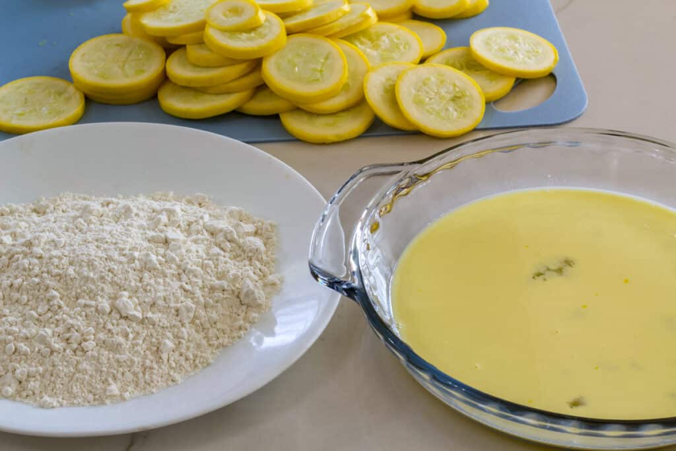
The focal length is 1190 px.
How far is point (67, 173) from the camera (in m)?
0.626
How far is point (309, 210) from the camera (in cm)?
58.6
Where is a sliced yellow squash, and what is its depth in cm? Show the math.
Position in the image: (117, 63)
Endpoints: (68, 64), (164, 62)
Size in the image = sqrt((164 - 68)^2 + (64 - 62)^2) = 96 px
Real size: about 5.6 cm
Depth = focal length * real size / size in the image = 1190 * 5.6 / 96 = 69.4 cm
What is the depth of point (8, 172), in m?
0.621
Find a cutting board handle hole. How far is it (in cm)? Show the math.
Position in the image: (527, 94)
Endpoints: (496, 108), (556, 81)
Size in the image = sqrt((556 - 496)^2 + (108 - 81)^2) = 66 px
Real size: about 3.9 cm
Depth = focal length * real size / size in the image = 1190 * 3.9 / 66 = 70.3 cm
